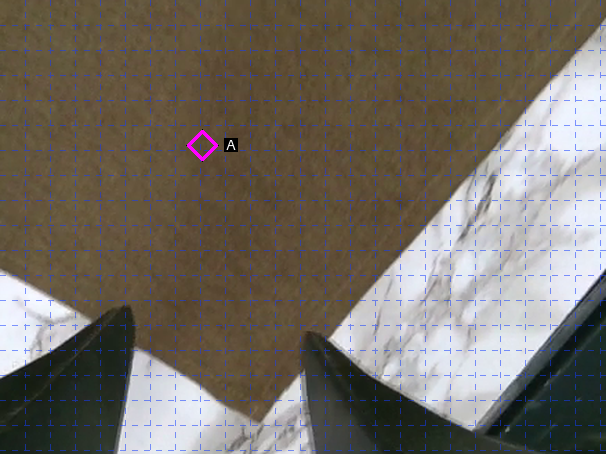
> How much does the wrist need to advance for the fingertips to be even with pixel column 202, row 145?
9.6 cm
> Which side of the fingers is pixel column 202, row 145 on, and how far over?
left by 0.6 cm
